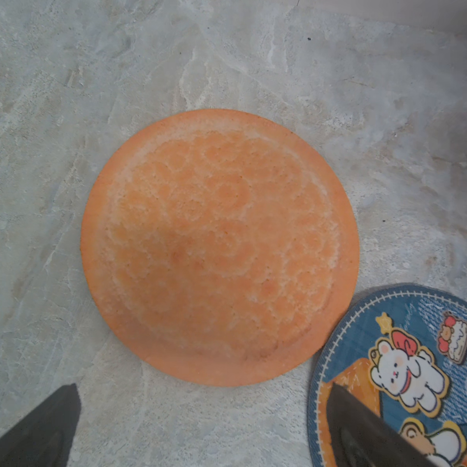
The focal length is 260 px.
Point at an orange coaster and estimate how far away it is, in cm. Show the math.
Location: (218, 259)
Edges: (103, 167), (334, 326)
Span in pixels = √((334 - 103)² + (326 - 167)²) = 280 px
Real span ≈ 20.2 cm
Depth = focal length · real span / span in pixels = 260 · 20.2 / 280 = 18.8 cm
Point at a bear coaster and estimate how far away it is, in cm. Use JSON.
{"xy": [446, 384], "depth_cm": 18.0}
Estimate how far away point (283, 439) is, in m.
0.16
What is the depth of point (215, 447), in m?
0.16
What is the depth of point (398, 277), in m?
0.20
